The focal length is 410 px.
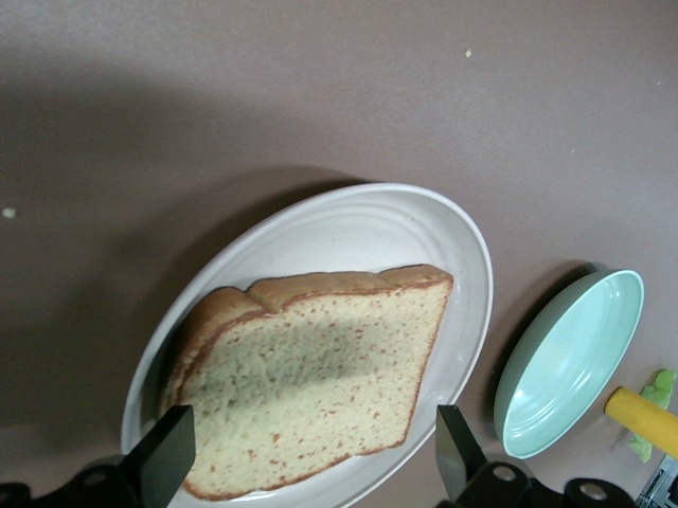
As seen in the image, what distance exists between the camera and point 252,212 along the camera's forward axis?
0.170 metres

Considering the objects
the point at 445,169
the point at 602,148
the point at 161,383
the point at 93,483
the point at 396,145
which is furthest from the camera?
the point at 602,148

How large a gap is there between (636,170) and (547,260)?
11.8 centimetres

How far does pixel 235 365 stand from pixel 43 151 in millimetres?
98

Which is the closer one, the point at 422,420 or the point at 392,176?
the point at 392,176

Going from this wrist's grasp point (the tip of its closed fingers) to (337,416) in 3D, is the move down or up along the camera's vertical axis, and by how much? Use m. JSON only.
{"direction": "down", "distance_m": 0.020}

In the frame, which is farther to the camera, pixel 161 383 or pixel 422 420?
pixel 422 420

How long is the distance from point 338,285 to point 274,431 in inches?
2.99

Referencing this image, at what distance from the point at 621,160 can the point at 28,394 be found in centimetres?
39.9

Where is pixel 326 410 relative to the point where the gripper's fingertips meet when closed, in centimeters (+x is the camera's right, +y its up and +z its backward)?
(0.2, -1.4, -4.2)

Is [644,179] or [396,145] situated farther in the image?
[644,179]

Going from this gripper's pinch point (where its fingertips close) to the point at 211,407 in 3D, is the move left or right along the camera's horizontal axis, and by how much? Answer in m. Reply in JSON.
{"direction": "left", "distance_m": 0.043}

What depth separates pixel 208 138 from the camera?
0.489 feet

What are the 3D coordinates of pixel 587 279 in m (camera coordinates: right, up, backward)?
(0.200, -0.017, -0.334)

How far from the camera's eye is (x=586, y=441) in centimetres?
60.8

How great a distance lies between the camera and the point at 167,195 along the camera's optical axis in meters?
0.150

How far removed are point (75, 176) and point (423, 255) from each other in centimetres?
16.1

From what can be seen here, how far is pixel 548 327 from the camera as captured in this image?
12.33 inches

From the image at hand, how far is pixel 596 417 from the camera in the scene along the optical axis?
58.7cm

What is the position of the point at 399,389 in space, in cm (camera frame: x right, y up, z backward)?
(3.2, -7.4, -23.2)

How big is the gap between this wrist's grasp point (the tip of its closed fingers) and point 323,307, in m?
0.043

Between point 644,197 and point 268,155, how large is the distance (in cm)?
37.0

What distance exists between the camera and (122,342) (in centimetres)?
16.3

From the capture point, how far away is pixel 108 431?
17.5 cm

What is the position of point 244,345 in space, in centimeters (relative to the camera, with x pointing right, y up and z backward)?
(-3.9, -3.4, -16.2)

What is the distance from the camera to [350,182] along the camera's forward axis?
190 millimetres

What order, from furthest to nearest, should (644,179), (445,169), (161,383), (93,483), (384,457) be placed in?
(644,179)
(384,457)
(445,169)
(161,383)
(93,483)
